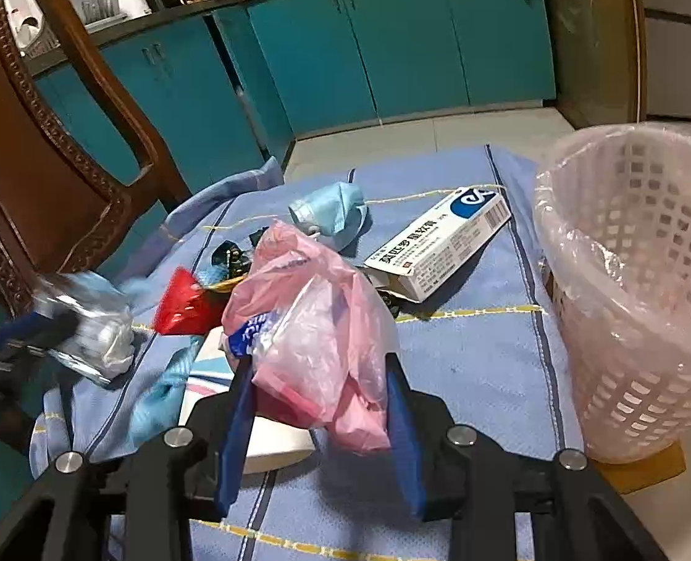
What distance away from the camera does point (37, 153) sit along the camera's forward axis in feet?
0.903

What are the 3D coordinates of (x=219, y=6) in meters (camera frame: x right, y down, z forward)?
(-0.454, -1.022, 1.089)

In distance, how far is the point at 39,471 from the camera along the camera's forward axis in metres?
0.208

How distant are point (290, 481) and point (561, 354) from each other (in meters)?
0.176

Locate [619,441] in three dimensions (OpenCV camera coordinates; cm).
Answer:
(23.9, 14.0, 24.4)

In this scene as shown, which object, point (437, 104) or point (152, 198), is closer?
point (152, 198)

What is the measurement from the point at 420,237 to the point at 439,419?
195 millimetres

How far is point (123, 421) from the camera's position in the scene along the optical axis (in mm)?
254

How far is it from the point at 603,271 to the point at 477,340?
89mm

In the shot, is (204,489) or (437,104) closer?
(204,489)

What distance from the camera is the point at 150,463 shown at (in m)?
0.063

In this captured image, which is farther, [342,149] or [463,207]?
[342,149]

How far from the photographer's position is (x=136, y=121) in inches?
15.84

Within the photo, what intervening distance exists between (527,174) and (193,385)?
0.369 m

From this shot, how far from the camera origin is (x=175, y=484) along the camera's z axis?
0.060 meters

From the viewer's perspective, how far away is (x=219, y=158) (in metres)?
1.165

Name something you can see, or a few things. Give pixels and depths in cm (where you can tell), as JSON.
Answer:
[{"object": "blue face mask", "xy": [334, 211], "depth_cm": 31.2}, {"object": "pink plastic bag", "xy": [315, 326], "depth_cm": 11.4}, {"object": "medicine box", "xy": [442, 239], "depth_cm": 25.6}, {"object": "lined white basket", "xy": [680, 289]}]

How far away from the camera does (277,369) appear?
0.346 feet
